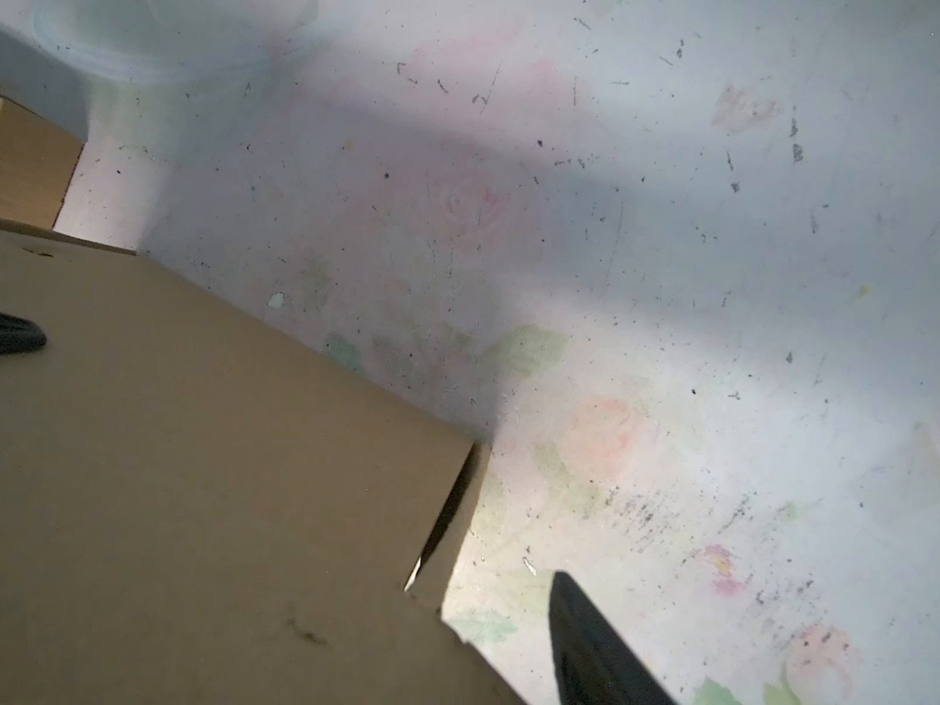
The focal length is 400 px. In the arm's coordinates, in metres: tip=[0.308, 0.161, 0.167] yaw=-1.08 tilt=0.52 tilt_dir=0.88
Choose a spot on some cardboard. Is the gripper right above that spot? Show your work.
Cardboard: at (66, 515)
Going straight down, the gripper lands at: (479, 460)
Gap right in the image ≈ -0.069 m
Gap up in the image ≈ 0.023 m (as if seen from straight overhead; perspective puts the point's pixel below the landing spot)
Image right, in the arm's axes = (cos(yaw), sin(yaw)) = (cos(-1.08), sin(-1.08)) = (0.471, -0.882)
Image up, in the arm's axes = (-sin(yaw), cos(yaw)) = (0.882, 0.471)
Move = gap right · image right + gap up · image up = -0.069 · (0.471, -0.882) + 0.023 · (0.882, 0.471) = (-0.012, 0.072) m
Target = tip + move = (0.308, 0.161) + (-0.012, 0.072) = (0.296, 0.233) m
Length of the move = √((-0.012)² + 0.072²) = 0.073 m
Lined up (within 0.02 m)? 0.073 ≥ 0.02, so no
